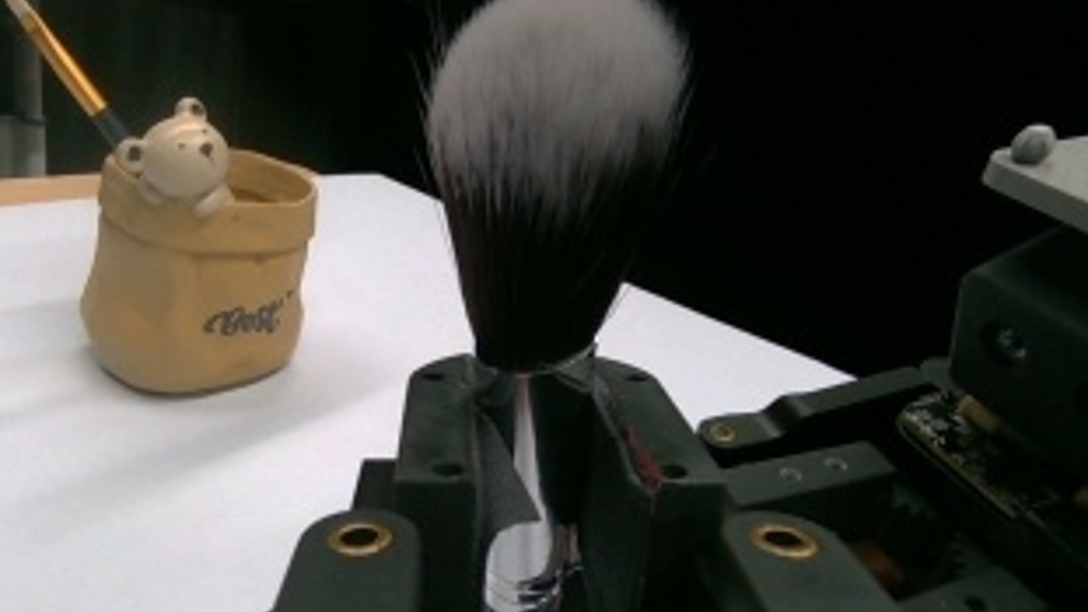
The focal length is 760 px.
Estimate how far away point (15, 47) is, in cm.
147.0
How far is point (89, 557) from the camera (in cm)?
21.2
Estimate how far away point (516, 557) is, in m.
0.10
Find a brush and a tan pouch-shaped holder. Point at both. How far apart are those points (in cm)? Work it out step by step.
Brush: pixel (557, 96), depth ~ 7.8 cm
Tan pouch-shaped holder: pixel (190, 299), depth ~ 26.6 cm
Difference in the image plane ~ 10.3 cm
Depth difference = 26.6 - 7.8 = 18.8 cm
Total distance = sqrt(difference in the image plane**2 + depth difference**2) = sqrt(10.3**2 + 18.8**2) = 21.4 cm
